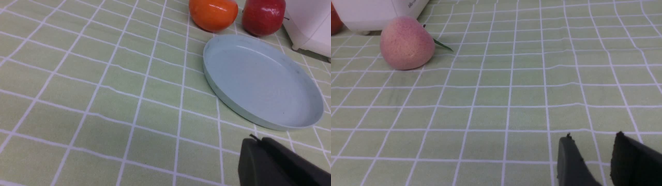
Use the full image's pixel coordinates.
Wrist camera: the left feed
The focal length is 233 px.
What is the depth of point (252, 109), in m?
0.307
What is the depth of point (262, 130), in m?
0.289
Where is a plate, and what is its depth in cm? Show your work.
Position in the image: (214, 77)
Opposite edges: (204, 48), (319, 120)
Size in the image = √((319 - 204)² + (120 - 48)²) = 136 px
True size ≈ 18.4 cm
Depth = focal length × true size / size in the image = 233 × 18.4 / 136 = 31.5 cm
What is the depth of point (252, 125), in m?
0.289
